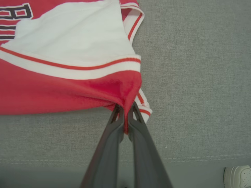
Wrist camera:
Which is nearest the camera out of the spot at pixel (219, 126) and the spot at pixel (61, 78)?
The spot at pixel (61, 78)
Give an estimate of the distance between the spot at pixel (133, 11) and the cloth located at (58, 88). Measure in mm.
Approximately 142 mm
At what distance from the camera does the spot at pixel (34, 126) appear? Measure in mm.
Approximately 156 mm
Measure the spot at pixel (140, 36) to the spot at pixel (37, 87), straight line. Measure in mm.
Approximately 142 mm
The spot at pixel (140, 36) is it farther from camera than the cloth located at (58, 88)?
Yes
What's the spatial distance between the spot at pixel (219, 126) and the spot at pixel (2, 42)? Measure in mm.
Approximately 305 mm
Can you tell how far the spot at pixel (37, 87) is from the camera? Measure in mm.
Approximately 138 mm
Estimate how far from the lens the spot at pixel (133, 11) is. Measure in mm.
Approximately 175 mm
